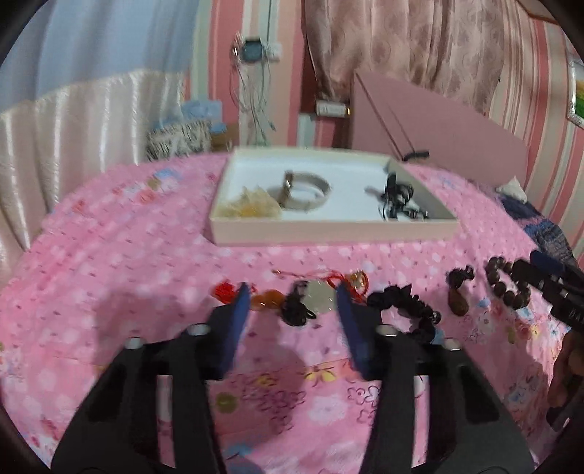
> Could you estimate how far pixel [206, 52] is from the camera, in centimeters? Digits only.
72.8
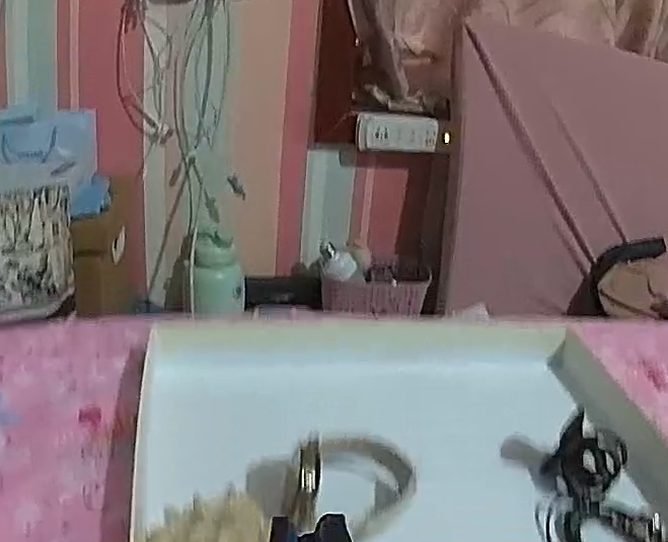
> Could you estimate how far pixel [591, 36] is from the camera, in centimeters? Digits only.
109.3
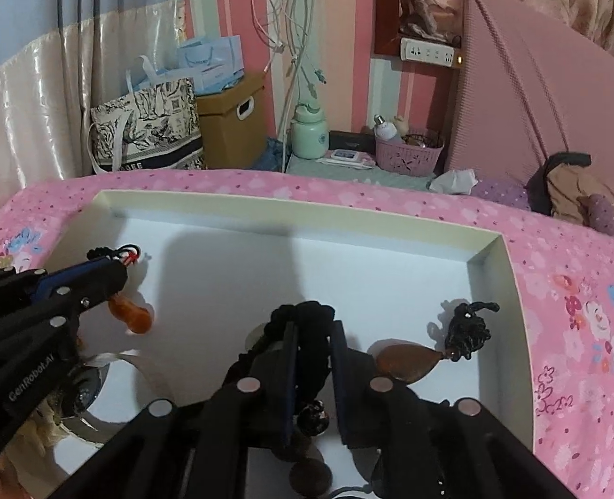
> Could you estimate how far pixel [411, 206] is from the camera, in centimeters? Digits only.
21.9
